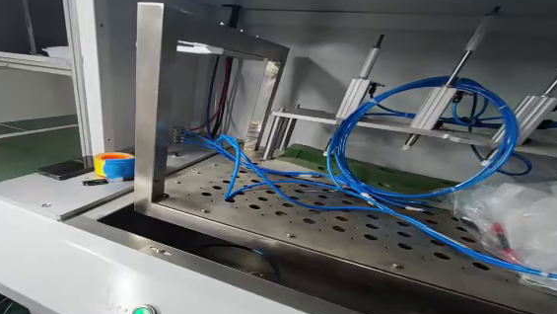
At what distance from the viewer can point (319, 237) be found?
0.510 meters

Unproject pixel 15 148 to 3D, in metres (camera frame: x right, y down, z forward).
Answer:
(-1.475, -0.102, 1.520)

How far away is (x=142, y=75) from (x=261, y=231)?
0.352 meters

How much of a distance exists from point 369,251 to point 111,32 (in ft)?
2.444

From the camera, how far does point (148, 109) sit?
0.458 meters

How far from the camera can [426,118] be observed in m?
0.804

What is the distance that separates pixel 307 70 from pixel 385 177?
20.13 inches

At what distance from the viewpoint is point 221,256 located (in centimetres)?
86.2

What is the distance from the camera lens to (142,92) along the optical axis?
0.454m

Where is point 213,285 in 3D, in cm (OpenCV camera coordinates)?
(-7.9, 22.2, 36.6)

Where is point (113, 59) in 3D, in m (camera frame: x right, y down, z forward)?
(-0.364, -0.286, 0.699)

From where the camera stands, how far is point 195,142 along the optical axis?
1042 millimetres

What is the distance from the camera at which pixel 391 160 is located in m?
1.172

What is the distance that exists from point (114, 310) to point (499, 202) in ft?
2.336

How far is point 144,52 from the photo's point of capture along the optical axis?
43.3cm

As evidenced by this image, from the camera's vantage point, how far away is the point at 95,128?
702 millimetres
